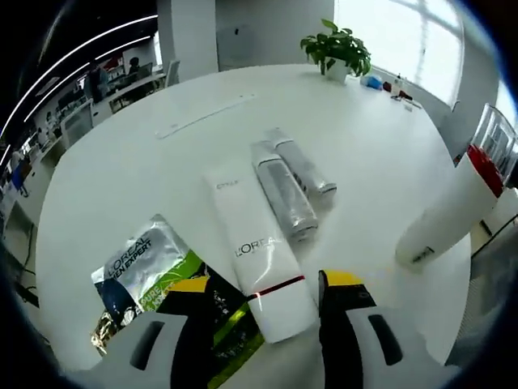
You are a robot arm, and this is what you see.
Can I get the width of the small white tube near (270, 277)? Something like 4.1 centimeters.
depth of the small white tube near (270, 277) Roughly 10.1 centimeters.
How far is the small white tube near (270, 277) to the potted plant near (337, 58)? Somewhere around 93.1 centimeters.
